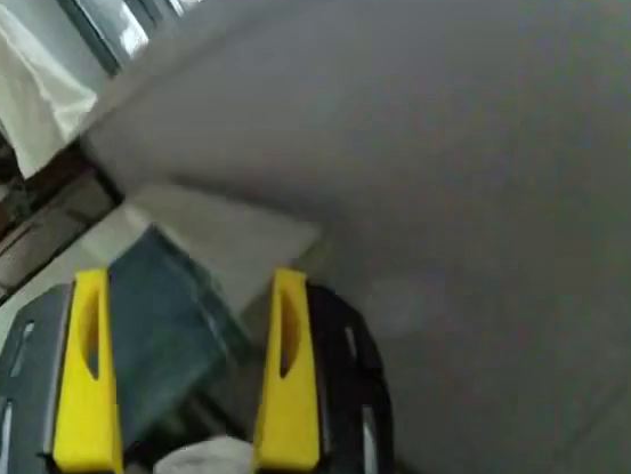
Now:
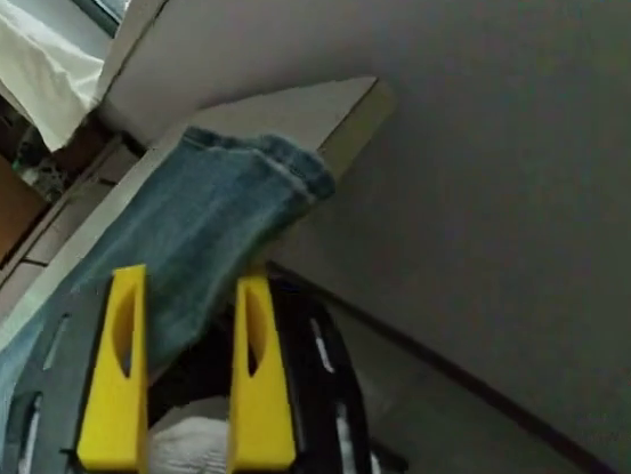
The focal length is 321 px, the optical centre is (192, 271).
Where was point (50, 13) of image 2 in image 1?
[49, 32]
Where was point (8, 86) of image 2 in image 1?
out of view
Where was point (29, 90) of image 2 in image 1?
[12, 111]
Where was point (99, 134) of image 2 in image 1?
[73, 163]
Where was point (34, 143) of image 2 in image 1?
[9, 160]
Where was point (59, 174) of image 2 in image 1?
[28, 194]
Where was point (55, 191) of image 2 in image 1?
[21, 211]
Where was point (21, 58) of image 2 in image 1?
[10, 75]
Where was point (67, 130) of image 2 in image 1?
[43, 158]
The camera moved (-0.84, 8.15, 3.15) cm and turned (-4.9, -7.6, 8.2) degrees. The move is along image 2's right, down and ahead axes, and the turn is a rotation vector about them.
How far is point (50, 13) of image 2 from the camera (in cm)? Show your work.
Same point in image 1: (49, 32)
Lens distortion: too large to triangulate
Depth ≈ 104.1 cm
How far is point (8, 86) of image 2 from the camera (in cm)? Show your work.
Same point in image 1: out of view, so can't triangulate
Depth ≈ 92.3 cm
